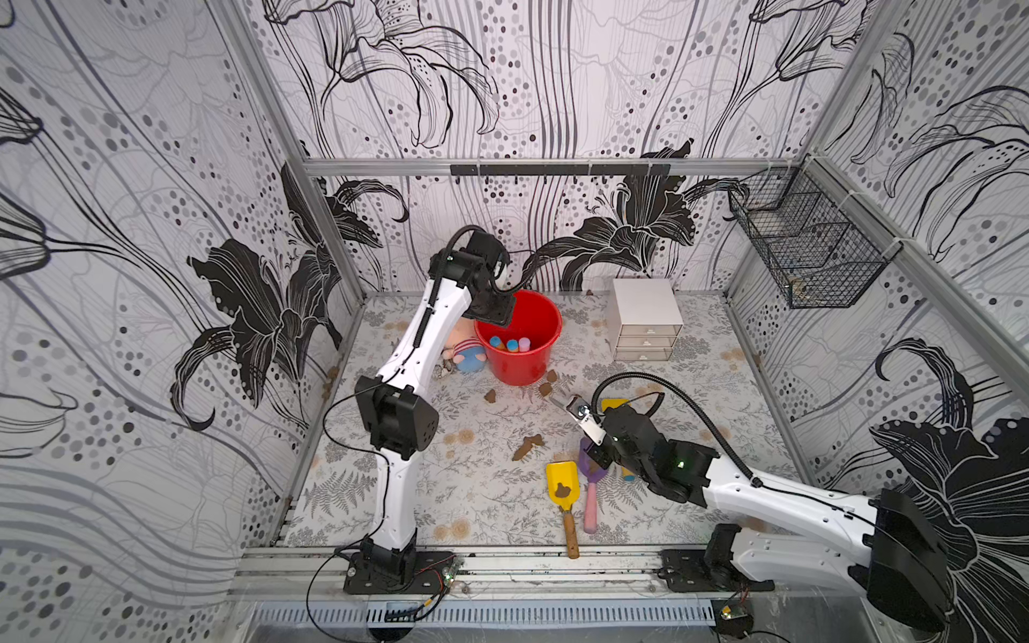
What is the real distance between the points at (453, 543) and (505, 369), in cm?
40.1
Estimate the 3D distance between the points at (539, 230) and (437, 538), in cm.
80.3
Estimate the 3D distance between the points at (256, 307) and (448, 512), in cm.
58.1
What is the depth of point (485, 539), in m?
0.80
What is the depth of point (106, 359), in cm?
51.8
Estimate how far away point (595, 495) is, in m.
0.84
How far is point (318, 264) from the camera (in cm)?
104.2
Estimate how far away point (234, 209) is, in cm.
73.5
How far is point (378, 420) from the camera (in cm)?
56.8
